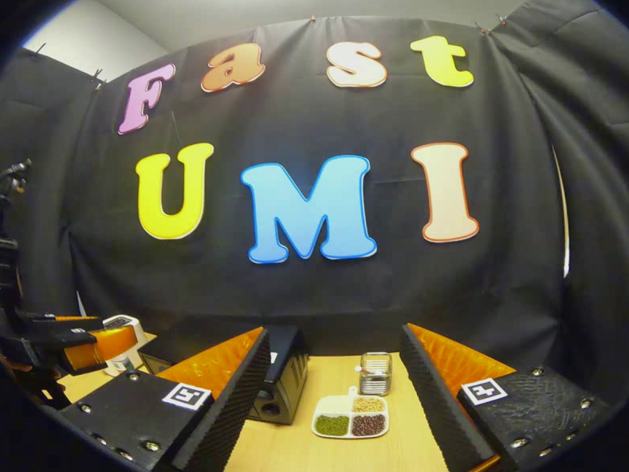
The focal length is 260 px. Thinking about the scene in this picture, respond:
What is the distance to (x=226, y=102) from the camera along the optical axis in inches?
24.60

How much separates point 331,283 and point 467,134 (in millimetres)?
601

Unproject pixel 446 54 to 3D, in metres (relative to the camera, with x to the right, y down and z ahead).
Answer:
(0.411, -0.652, 0.526)

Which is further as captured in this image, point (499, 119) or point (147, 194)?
point (147, 194)

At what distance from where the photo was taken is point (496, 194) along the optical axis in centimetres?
56.3

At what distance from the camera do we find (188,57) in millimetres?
628

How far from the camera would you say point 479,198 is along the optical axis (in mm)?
576

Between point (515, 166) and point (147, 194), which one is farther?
point (147, 194)

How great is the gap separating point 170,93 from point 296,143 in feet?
1.767

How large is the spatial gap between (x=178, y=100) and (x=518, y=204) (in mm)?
1109

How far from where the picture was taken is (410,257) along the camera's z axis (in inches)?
24.68

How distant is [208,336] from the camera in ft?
1.715

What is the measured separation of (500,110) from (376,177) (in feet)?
1.563

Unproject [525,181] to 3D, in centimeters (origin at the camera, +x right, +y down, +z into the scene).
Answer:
(59.7, -17.0, 52.3)

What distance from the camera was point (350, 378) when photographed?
0.570 meters

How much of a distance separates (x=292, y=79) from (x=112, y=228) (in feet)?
2.712

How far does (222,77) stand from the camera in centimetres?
61.9

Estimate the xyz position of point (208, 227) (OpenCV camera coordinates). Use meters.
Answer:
(-0.302, -0.024, 0.682)

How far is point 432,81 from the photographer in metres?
0.551

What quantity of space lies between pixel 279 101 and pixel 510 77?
763mm
